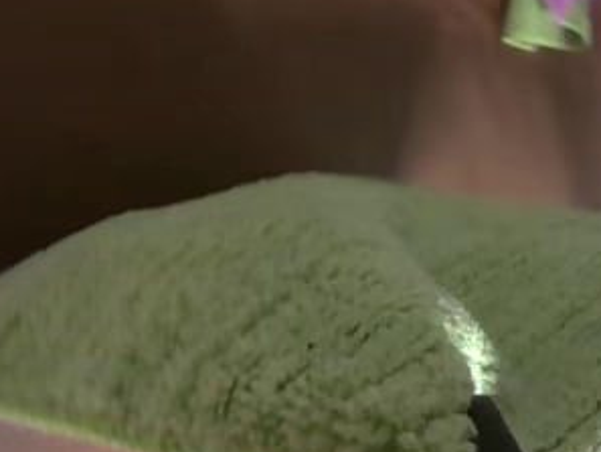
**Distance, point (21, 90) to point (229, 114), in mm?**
about 96 mm

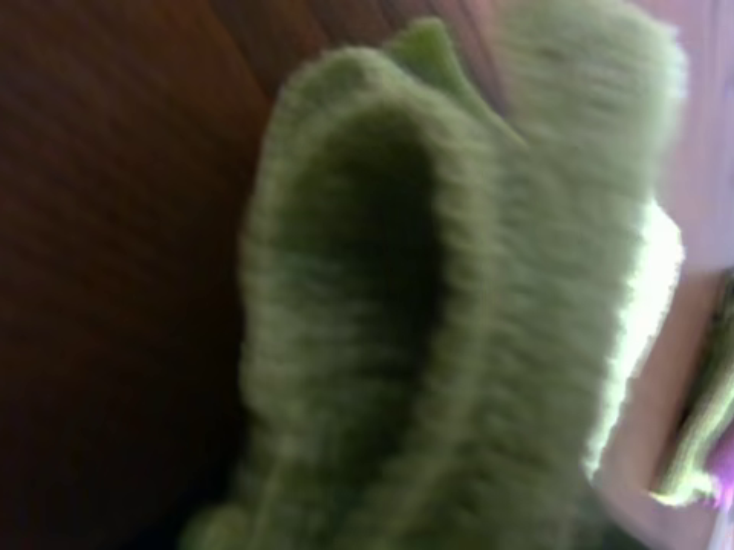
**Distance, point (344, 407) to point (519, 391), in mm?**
about 27 mm

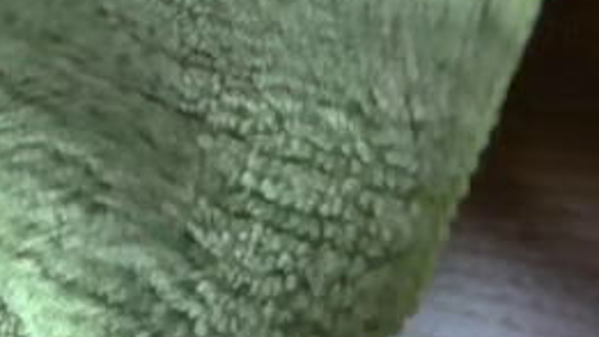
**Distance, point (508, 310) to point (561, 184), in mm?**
about 22 mm

